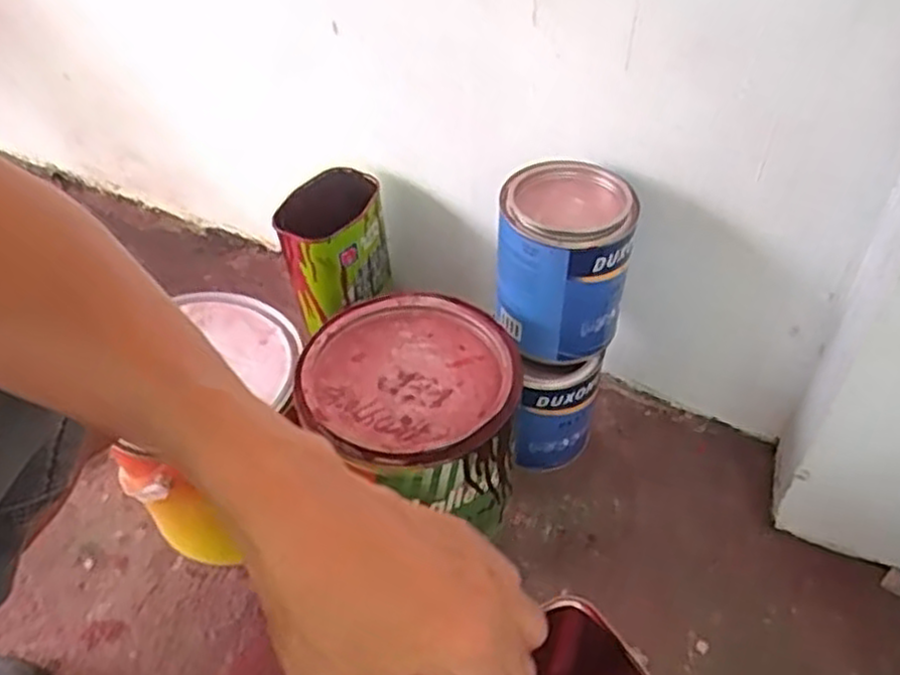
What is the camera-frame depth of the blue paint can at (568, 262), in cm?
62.9
